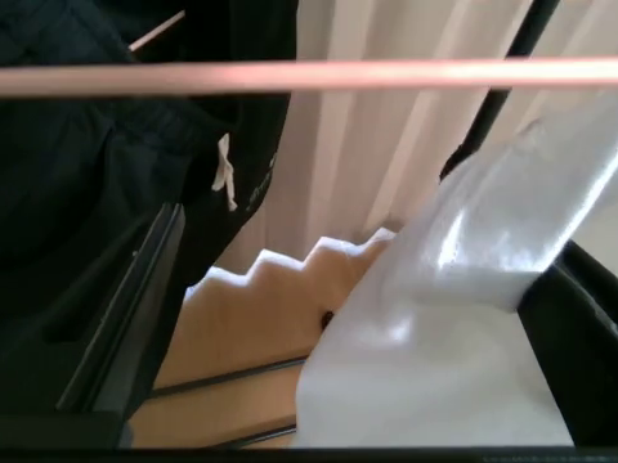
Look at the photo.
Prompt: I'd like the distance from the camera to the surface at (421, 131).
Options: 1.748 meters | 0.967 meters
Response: 0.967 meters

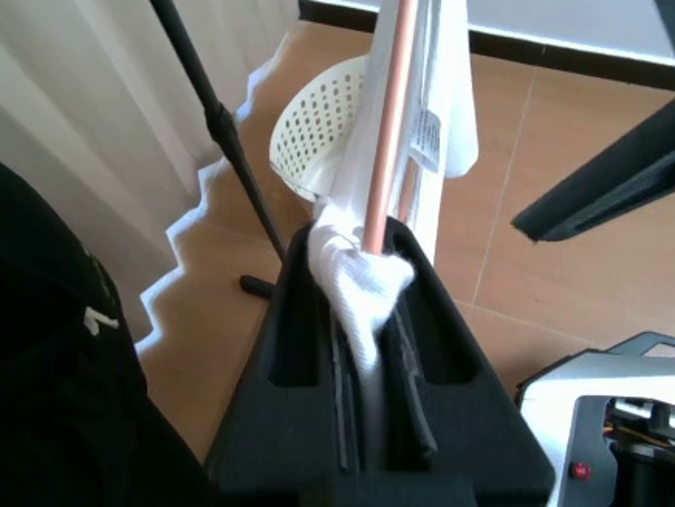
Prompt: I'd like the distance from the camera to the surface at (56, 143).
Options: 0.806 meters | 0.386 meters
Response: 0.806 meters

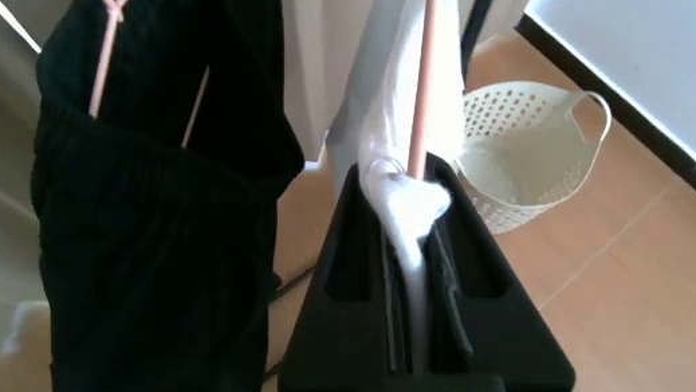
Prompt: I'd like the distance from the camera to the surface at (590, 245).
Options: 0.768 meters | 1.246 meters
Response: 1.246 meters

